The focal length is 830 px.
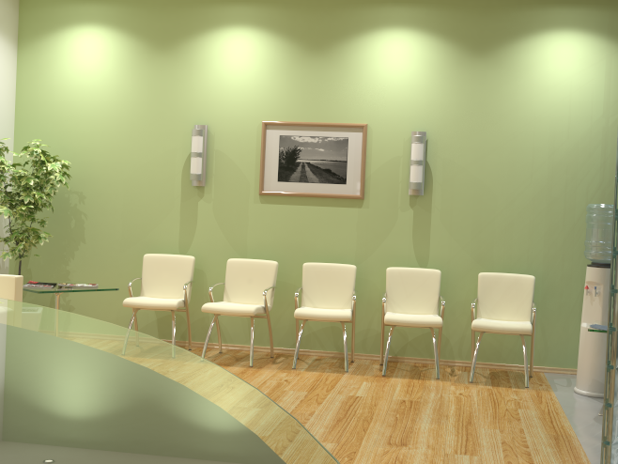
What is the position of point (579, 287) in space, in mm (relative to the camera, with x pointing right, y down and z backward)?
(2406, 498, -7355)

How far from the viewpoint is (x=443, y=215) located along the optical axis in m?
7.57

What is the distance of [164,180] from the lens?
8047mm

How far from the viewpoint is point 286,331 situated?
785cm

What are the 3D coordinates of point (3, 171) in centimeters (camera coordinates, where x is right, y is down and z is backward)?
(-269, -53, -741)

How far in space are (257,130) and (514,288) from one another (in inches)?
109

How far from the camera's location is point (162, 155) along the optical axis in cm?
805

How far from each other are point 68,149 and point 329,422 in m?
4.31

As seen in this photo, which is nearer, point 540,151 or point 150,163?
point 540,151

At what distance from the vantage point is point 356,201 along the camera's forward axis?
7712 mm

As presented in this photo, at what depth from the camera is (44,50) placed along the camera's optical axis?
826cm

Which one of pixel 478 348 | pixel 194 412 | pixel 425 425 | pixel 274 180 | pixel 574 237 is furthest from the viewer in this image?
pixel 274 180

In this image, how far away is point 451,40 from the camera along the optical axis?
24.7 feet

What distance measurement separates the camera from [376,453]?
469 centimetres

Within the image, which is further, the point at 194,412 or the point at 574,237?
the point at 574,237

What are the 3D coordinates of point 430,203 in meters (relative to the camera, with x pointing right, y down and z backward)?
(1.11, -0.26, -7.59)

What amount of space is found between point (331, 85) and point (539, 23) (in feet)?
6.41

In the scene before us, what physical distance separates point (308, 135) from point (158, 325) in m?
2.33

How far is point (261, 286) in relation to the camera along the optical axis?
25.0ft

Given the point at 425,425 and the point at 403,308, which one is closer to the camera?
the point at 425,425

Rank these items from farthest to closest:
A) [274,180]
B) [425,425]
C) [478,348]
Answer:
1. [274,180]
2. [478,348]
3. [425,425]

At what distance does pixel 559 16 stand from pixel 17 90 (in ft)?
17.2

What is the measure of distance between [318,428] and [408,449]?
0.64 metres
